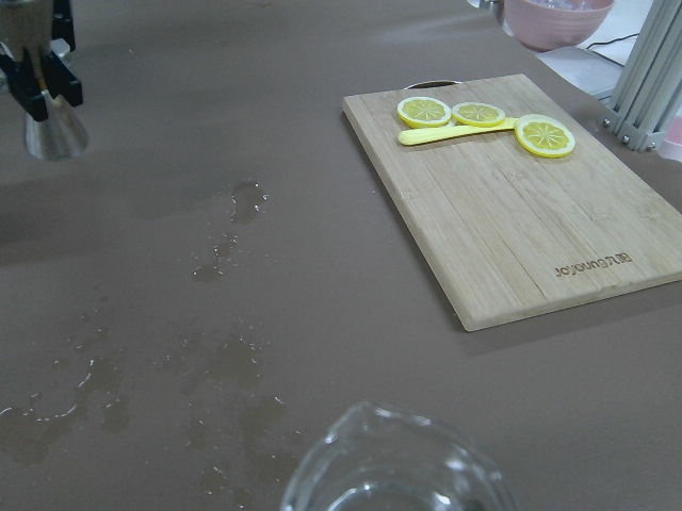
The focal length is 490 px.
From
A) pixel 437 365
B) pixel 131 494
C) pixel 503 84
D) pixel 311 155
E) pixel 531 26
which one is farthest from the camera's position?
pixel 531 26

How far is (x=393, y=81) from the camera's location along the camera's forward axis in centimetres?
63.5

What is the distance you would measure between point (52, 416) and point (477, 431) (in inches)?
10.73

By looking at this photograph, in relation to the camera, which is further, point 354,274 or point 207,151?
point 207,151

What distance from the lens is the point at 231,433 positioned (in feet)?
1.018

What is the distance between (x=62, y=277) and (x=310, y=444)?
0.801 feet

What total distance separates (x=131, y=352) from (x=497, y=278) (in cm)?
27.7

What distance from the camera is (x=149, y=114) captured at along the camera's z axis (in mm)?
566

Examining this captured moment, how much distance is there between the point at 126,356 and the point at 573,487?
303 millimetres

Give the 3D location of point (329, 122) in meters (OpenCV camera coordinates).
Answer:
(-0.014, -0.150, 0.563)

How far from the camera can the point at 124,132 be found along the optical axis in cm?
53.9

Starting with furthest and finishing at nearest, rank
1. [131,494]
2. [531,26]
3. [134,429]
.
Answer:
1. [531,26]
2. [134,429]
3. [131,494]

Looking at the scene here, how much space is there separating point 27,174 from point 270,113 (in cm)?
25.8

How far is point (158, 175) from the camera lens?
489 millimetres

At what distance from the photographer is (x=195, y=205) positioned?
459 mm

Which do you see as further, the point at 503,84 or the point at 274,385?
the point at 503,84

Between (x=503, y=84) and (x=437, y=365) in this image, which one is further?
(x=503, y=84)

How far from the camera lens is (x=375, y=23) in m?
0.760

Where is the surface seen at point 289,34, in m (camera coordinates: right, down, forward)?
(-0.078, -0.324, 0.725)

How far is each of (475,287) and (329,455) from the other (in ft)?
0.543

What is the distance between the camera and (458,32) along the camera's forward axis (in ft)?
2.441

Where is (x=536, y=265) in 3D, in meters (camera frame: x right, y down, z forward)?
(0.155, 0.009, 0.393)

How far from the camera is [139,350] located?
35.0 centimetres
